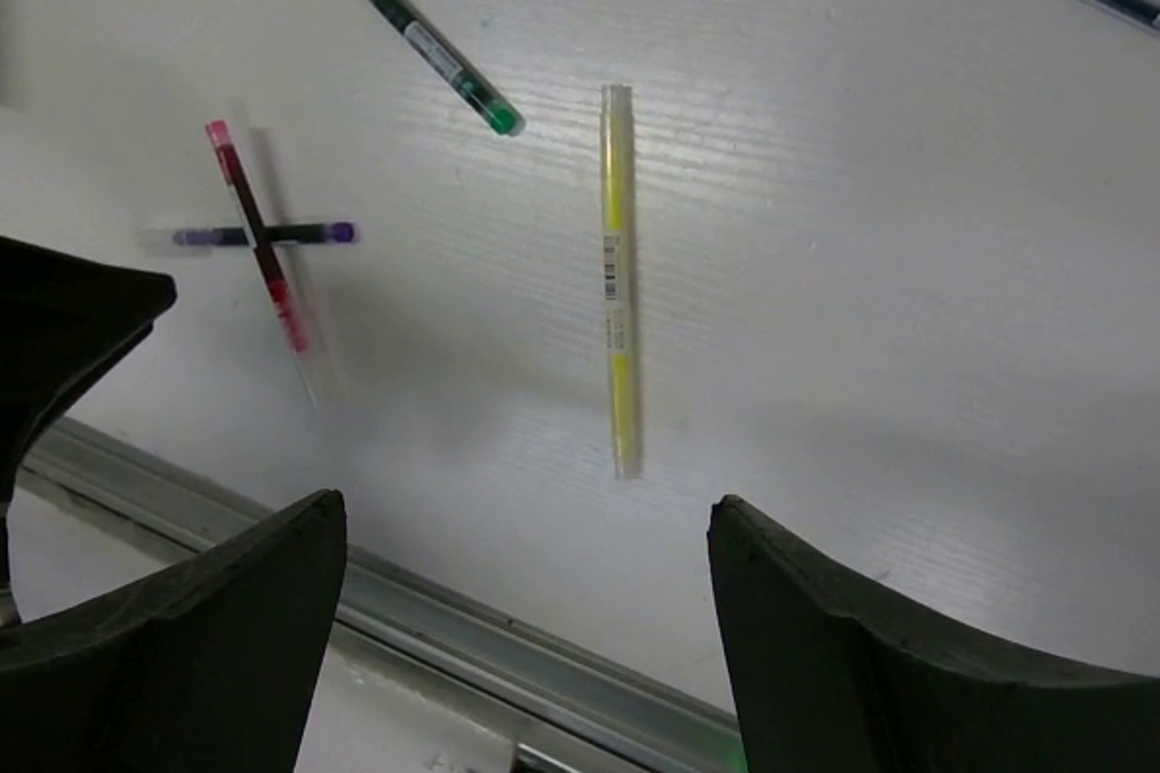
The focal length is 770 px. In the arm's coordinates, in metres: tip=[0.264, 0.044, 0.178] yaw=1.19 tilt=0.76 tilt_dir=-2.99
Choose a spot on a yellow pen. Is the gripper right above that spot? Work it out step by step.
Yellow pen: pixel (616, 271)
Going straight down, the gripper lands at: (726, 372)
Offset right in the picture ≈ -0.044 m
Offset up in the picture ≈ 0.036 m
Picture right, in the arm's axes = (cos(yaw), sin(yaw)) = (cos(1.19), sin(1.19)) = (0.372, 0.928)
Picture up, in the arm's axes = (-sin(yaw), cos(yaw)) = (-0.928, 0.372)
Move = offset right × picture right + offset up × picture up = -0.044 × (0.372, 0.928) + 0.036 × (-0.928, 0.372) = (-0.050, -0.027) m
Goal = tip + move = (0.264, 0.044) + (-0.050, -0.027) = (0.214, 0.017) m
Length of the move = √((-0.050)² + (-0.027)²) = 0.057 m
Lined up (within 0.02 m)? 0.057 ≥ 0.02, so no
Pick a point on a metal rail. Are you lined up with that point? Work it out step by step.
Metal rail: pixel (501, 631)
Going straight down, the gripper lands at: (726, 372)
Offset right in the picture ≈ -0.104 m
Offset up in the picture ≈ -0.139 m
Picture right, in the arm's axes = (cos(yaw), sin(yaw)) = (cos(1.19), sin(1.19)) = (0.372, 0.928)
Picture up, in the arm's axes = (-sin(yaw), cos(yaw)) = (-0.928, 0.372)
Move = offset right × picture right + offset up × picture up = -0.104 × (0.372, 0.928) + (-0.139) × (-0.928, 0.372) = (0.090, -0.148) m
Goal = tip + move = (0.264, 0.044) + (0.090, -0.148) = (0.354, -0.104) m
Length of the move = √(0.090² + (-0.148)²) = 0.173 m
Lined up (within 0.02 m)? 0.173 ≥ 0.02, so no
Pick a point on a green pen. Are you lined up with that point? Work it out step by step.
Green pen: pixel (425, 43)
Going straight down, the gripper lands at: (726, 372)
Offset right in the picture ≈ -0.125 m
Offset up in the picture ≈ 0.124 m
Picture right, in the arm's axes = (cos(yaw), sin(yaw)) = (cos(1.19), sin(1.19)) = (0.372, 0.928)
Picture up, in the arm's axes = (-sin(yaw), cos(yaw)) = (-0.928, 0.372)
Move = offset right × picture right + offset up × picture up = -0.125 × (0.372, 0.928) + 0.124 × (-0.928, 0.372) = (-0.162, -0.070) m
Goal = tip + move = (0.264, 0.044) + (-0.162, -0.070) = (0.102, -0.026) m
Length of the move = √((-0.162)² + (-0.070)²) = 0.176 m
Lined up (within 0.02 m)? 0.176 ≥ 0.02, so no
